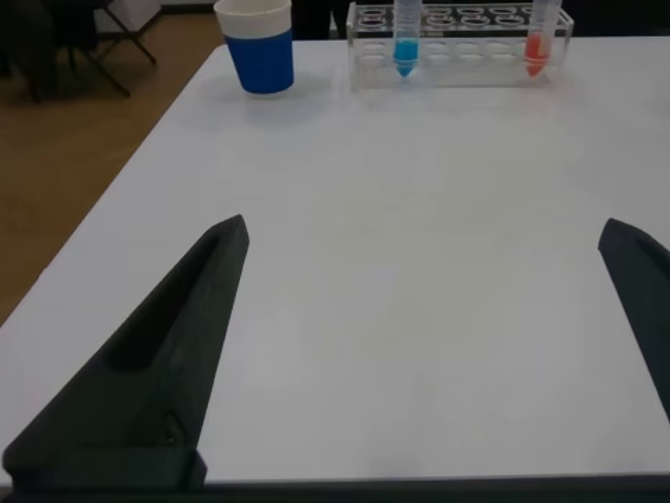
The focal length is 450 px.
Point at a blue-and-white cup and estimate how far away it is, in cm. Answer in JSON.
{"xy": [254, 20], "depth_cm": 43.2}
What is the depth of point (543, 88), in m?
0.511
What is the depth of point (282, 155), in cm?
41.6
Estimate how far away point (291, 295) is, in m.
0.296
